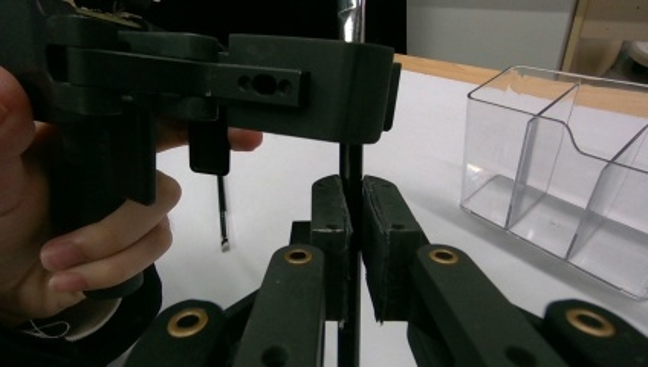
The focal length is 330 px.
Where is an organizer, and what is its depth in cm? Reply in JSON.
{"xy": [554, 185], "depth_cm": 19.7}
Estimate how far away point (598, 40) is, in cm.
129.9
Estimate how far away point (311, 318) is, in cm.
5.2
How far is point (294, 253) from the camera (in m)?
0.068
